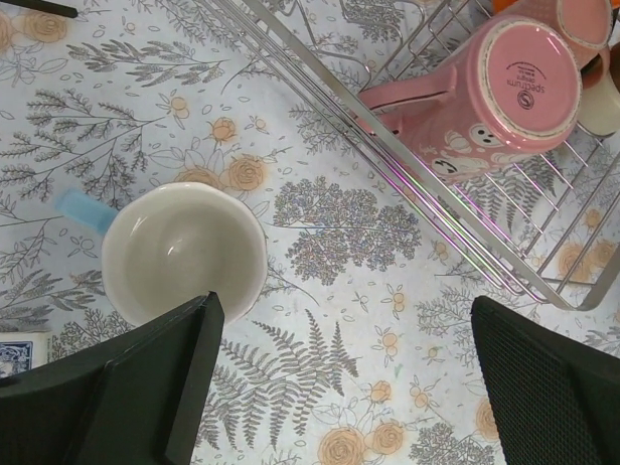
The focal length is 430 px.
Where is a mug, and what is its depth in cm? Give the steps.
Pixel: (480, 115)
Edge pixels: (452, 53), (514, 162)
Span in pixels = √((514 - 452)² + (162 - 53)²) = 125 px
True span ≈ 7.8 cm
Depth = focal length · true span / span in pixels = 430 · 7.8 / 125 = 26.8 cm
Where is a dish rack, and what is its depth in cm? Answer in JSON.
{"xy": [527, 218], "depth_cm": 42.3}
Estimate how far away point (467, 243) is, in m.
0.391
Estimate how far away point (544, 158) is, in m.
0.434
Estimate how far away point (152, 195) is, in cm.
22.3
